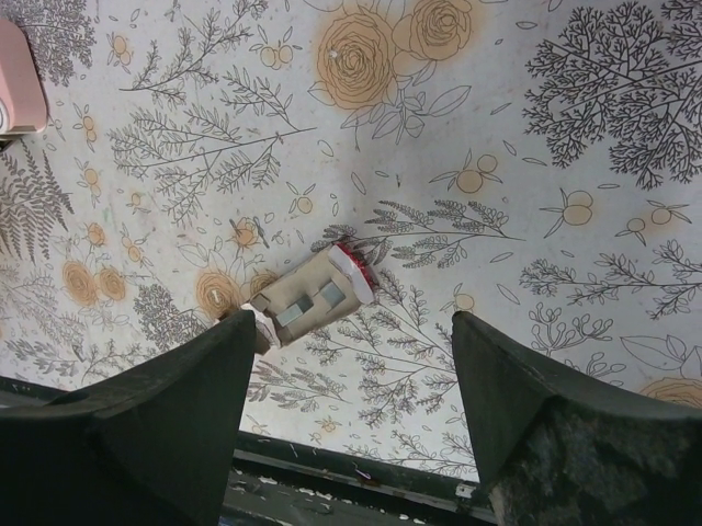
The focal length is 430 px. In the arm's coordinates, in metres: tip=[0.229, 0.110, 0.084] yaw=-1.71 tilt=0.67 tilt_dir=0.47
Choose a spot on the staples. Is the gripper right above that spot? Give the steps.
Staples: pixel (318, 294)
Spot straight below the gripper: (420, 256)
Offset right in the image ≈ -0.056 m
Offset up in the image ≈ -0.028 m
Image right, in the arm's axes = (cos(yaw), sin(yaw)) = (cos(-1.71), sin(-1.71)) = (-0.139, -0.990)
Image up, in the arm's axes = (-sin(yaw), cos(yaw)) = (0.990, -0.139)
Move = offset right × image right + offset up × image up = -0.056 × (-0.139, -0.990) + (-0.028) × (0.990, -0.139) = (-0.020, 0.059) m
Goal = tip + move = (0.229, 0.110) + (-0.020, 0.059) = (0.209, 0.169) m
Length of the move = √((-0.020)² + 0.059²) = 0.062 m
Lined up (within 0.02 m)? 0.062 ≥ 0.02, so no
